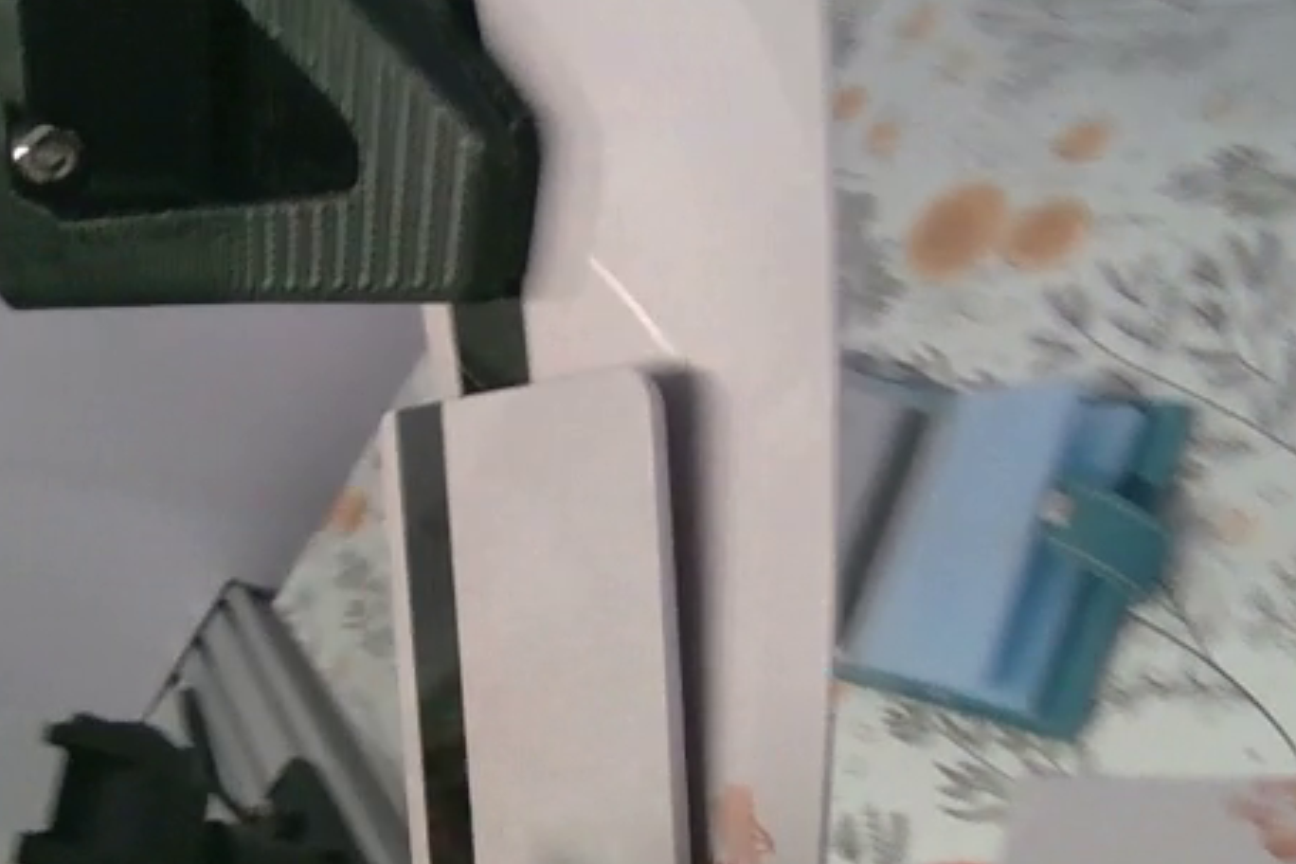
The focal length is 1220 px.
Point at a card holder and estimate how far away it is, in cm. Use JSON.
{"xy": [1004, 481], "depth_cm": 36.1}
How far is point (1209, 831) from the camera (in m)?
0.30
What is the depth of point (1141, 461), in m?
0.34
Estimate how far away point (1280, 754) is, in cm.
29.3
